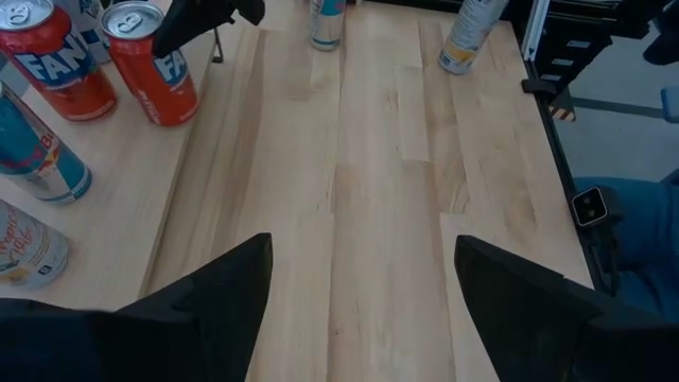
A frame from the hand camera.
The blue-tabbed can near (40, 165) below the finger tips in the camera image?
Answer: No.
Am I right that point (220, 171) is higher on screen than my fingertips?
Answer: Yes.
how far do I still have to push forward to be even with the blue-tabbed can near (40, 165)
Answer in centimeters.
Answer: Estimated 19.0 centimeters.
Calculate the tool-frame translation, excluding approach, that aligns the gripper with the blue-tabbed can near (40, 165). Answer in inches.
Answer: It's 10.8 inches to the left and 0.9 inches down in the gripper's frame.
